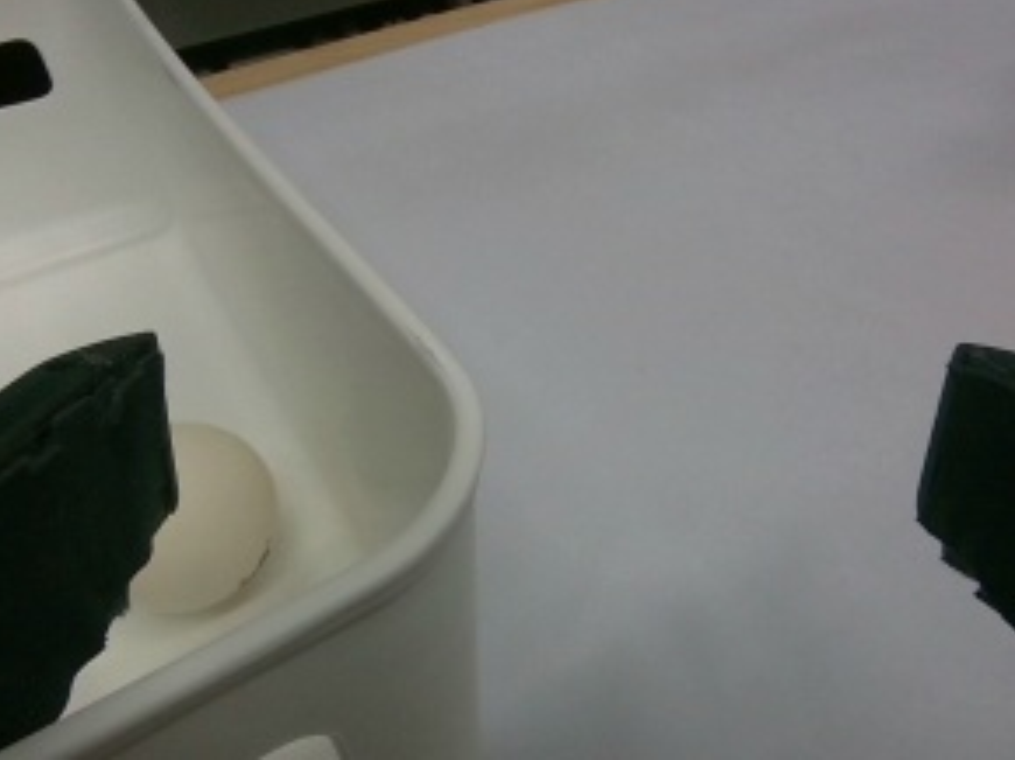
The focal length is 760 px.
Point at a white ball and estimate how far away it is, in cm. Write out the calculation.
Position in the image: (211, 548)
Endpoints: (189, 611), (235, 434)
Apparent size = sqrt((235 - 189)**2 + (611 - 434)**2) = 183 px
Physical size ~ 4.3 cm
Depth = focal length * physical size / apparent size = 760 * 4.3 / 183 = 17.9 cm
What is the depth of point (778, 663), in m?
0.157
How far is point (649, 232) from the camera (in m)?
0.281
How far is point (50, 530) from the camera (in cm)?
6.7
